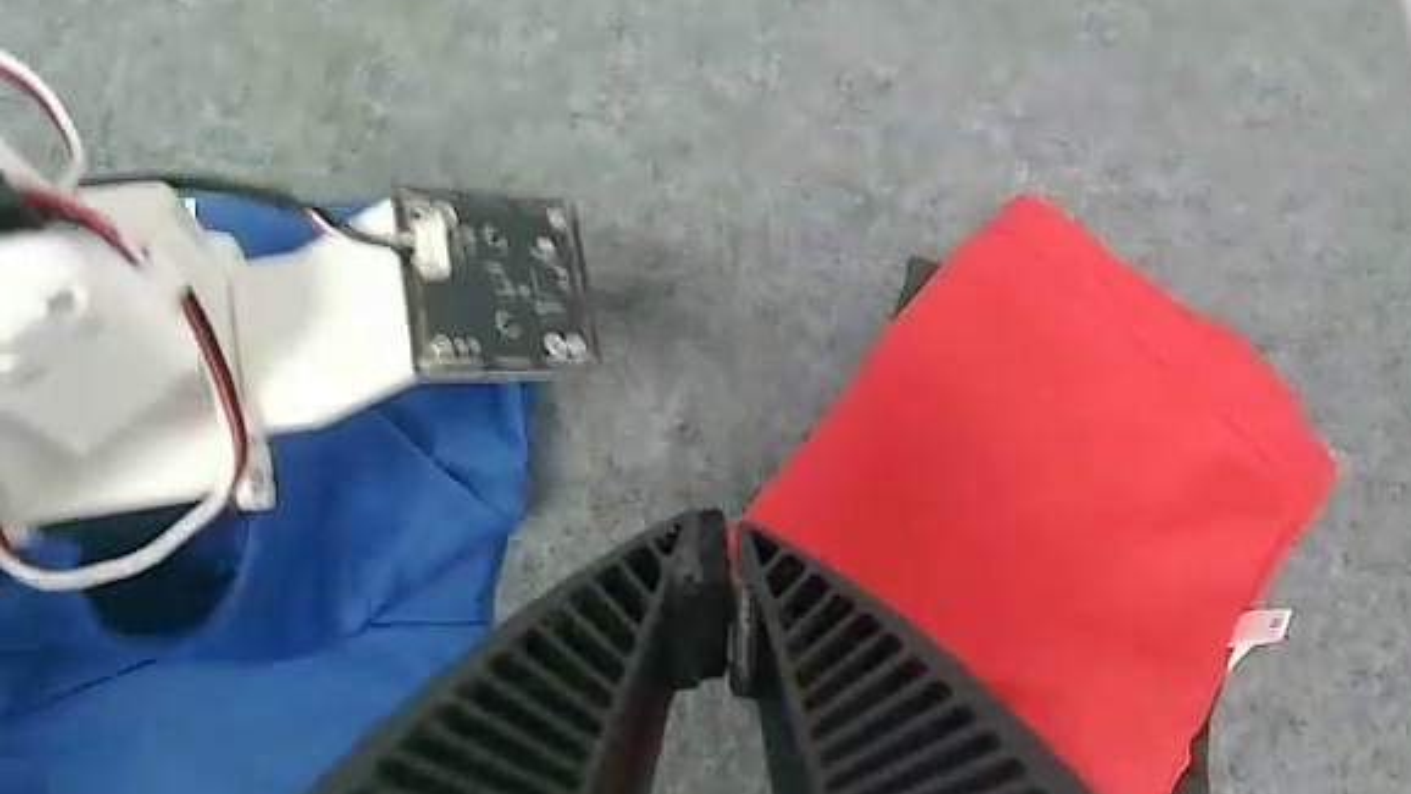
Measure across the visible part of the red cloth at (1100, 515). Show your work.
True span ≈ 13.6 cm
Edges: (881, 336), (1235, 625)
Span in pixels = √((1235 − 881)² + (625 − 336)²) = 457 px
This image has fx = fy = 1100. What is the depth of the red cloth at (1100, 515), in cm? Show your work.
Distance from the camera = focal length × true span ÷ span in pixels = 1100 × 13.6 ÷ 457 = 32.7 cm
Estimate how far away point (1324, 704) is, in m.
0.40
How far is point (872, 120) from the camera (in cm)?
44.0
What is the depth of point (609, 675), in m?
0.11
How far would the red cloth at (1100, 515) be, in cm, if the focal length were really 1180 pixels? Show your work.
Distance from the camera = focal length × true span ÷ span in pixels = 1180 × 13.6 ÷ 457 = 35.1 cm
